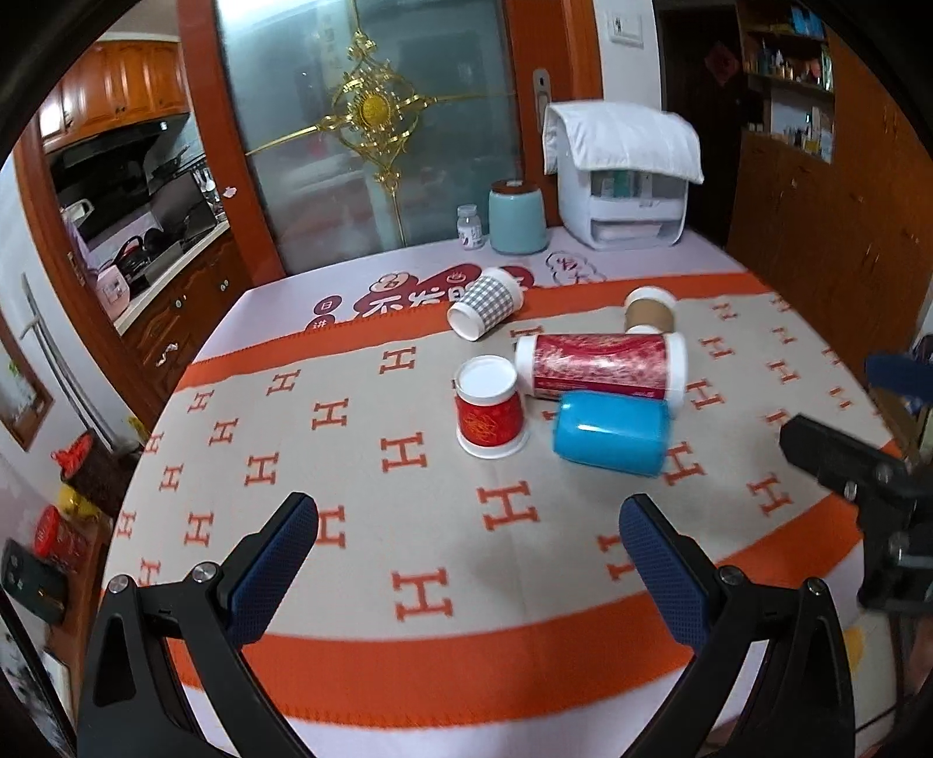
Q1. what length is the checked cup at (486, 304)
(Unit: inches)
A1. It measures roughly 4.3 in.

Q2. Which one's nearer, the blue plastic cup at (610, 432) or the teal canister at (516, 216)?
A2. Closer: the blue plastic cup

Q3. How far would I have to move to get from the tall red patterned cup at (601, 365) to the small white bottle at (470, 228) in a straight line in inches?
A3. About 18.9 in, straight-line.

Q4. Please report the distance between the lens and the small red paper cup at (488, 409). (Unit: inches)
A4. 11.9 in or so.

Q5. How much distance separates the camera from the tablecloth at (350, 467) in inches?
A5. Around 14.0 in.

